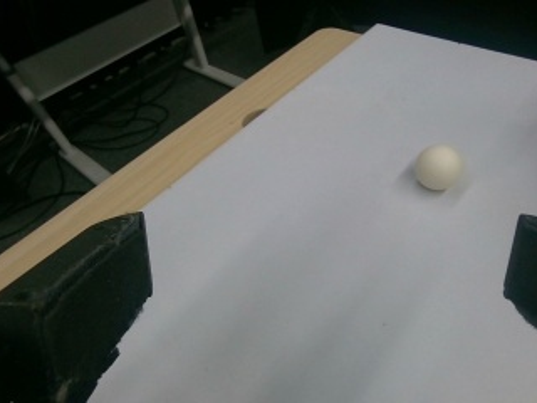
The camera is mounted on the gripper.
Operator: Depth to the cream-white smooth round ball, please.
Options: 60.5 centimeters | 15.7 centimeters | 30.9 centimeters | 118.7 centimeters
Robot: 30.9 centimeters
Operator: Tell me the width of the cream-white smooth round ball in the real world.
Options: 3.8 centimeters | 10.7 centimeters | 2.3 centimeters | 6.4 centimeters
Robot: 3.8 centimeters
